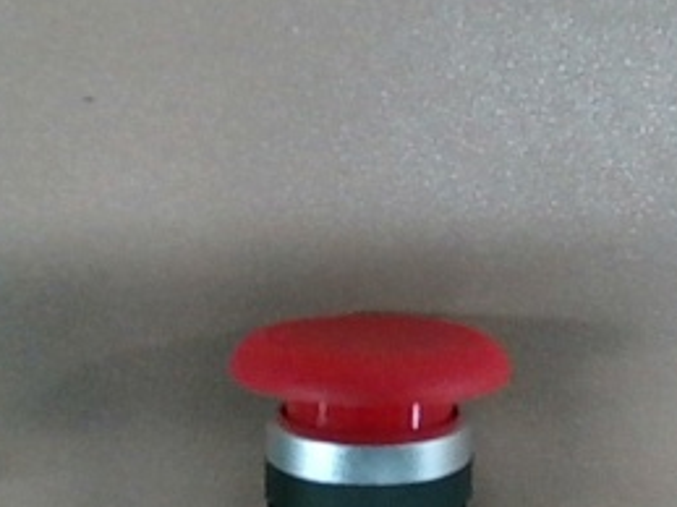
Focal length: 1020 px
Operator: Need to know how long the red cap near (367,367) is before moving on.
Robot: About 3.9 centimetres
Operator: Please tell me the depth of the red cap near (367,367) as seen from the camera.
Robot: About 14.1 centimetres
